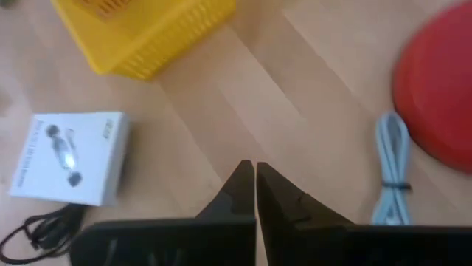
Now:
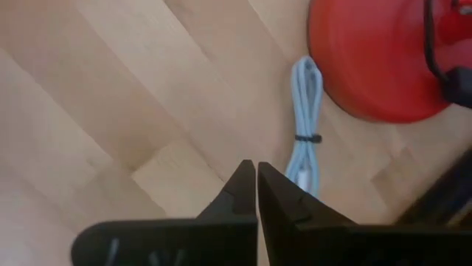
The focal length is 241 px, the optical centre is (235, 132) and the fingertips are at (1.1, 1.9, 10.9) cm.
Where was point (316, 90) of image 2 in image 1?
[401, 141]
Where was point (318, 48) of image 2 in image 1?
[403, 106]
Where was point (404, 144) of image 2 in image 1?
out of view
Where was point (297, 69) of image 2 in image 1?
[380, 123]
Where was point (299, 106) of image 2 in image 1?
[384, 155]
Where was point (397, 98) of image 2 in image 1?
out of view
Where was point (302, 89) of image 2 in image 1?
[386, 140]
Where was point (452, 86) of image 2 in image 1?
out of view
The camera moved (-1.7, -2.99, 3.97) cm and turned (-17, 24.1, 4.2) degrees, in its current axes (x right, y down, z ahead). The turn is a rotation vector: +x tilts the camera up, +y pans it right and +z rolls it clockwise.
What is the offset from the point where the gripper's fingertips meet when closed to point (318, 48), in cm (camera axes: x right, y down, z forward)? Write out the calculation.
Same point in image 1: (403, 106)
Lens distortion: small
With the camera's turn undone = (403, 106) rotated by (17, -24.1, -4.2) degrees = (283, 32)
Disparity in x = 283 - 318 = -35 px
Pixels from centre = 283 - 235 = 48 px
Depth = (focal length * move right - pixels from centre * move ahead) / disparity = (241 * (-1.7) - 48 * 3.97) / (-35) = (-409.7 - 190.56) / (-35) = -600.26 / (-35) = 17.2 cm
Right of the camera = (x - centre x) * depth / focal length = (318 - 235) * 17.2 / 241 = 5.9 cm
Down from the camera = (y - centre y) * depth / focal length = (48 - 132) * 17.2 / 241 = -6.0 cm
Offset = (right, down, depth) - fingertips = (5.9, -6.0, 17.2) - (1.1, 1.9, 10.9) = (4.8, -7.9, 6.3) cm
Would the fingertips close on that exact spot? no
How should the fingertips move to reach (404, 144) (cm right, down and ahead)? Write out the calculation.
Same point in image 1: out of view, so can't triangulate
Depth by eye: about 21.5 cm
Right of the camera = (x - centre x) * depth / focal length = (404 - 235) * 21.5 / 241 = 15.1 cm
Down from the camera = (y - centre y) * depth / focal length = (144 - 132) * 21.5 / 241 = 1.1 cm
Offset = (right, down, depth) - fingertips = (15.1, 1.1, 21.5) - (1.1, 1.9, 10.9) = (14.0, -0.8, 10.6) cm
Would the fingertips close on that exact spot? no
